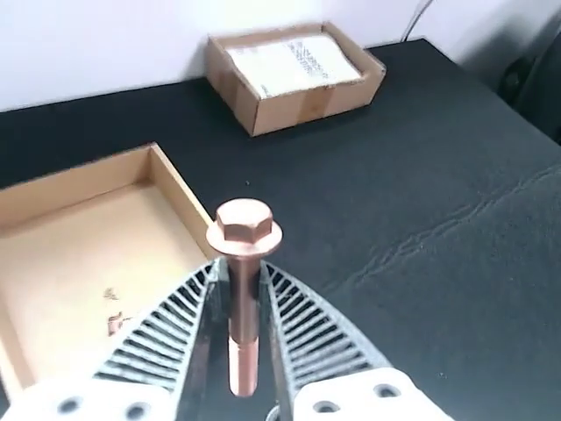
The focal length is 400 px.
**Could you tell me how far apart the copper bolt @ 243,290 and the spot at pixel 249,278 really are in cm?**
About 0.5 cm.

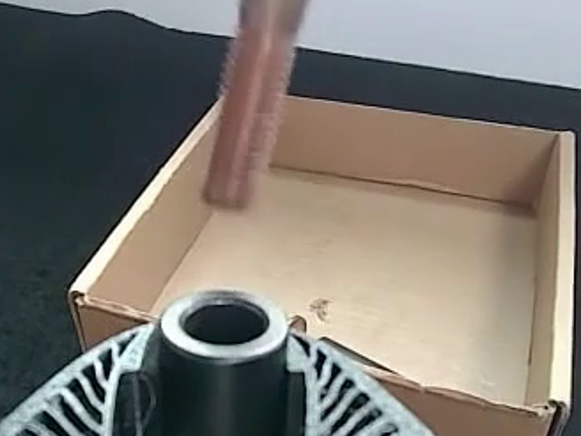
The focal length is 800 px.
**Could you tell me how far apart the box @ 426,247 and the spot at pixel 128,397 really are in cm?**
About 24.8 cm.

